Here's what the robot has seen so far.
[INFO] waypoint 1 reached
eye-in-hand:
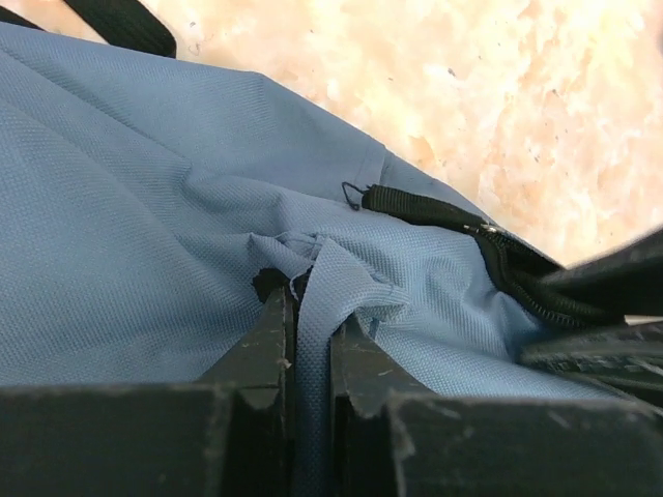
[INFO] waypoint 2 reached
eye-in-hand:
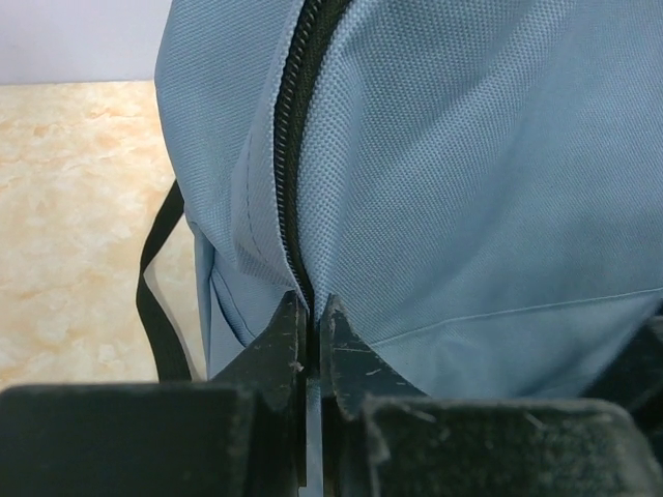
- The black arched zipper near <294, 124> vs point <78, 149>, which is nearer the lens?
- The black arched zipper near <294, 124>.
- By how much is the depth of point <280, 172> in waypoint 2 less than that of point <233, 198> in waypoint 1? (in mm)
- 55 mm.
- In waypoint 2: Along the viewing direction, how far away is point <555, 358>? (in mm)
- 238 mm.
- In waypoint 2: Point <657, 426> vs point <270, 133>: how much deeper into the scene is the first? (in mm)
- 43 mm.
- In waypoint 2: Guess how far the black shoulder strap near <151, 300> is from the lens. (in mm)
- 407 mm.
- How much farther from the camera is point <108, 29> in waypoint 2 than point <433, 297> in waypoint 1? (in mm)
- 368 mm.
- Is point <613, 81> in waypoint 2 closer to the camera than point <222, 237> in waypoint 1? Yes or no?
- No.
